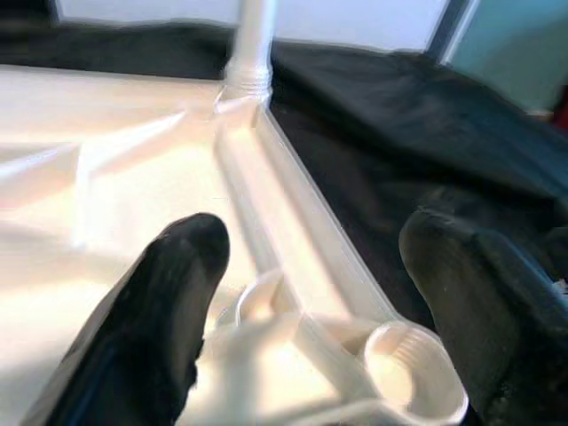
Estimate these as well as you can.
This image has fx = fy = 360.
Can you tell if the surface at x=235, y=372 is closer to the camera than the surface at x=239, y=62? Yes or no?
yes
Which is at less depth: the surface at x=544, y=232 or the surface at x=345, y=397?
Closer: the surface at x=345, y=397
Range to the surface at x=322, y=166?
Depth: 36.0 cm.
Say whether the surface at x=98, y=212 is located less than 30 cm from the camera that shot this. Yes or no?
yes
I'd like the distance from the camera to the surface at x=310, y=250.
Approximately 25.2 cm.
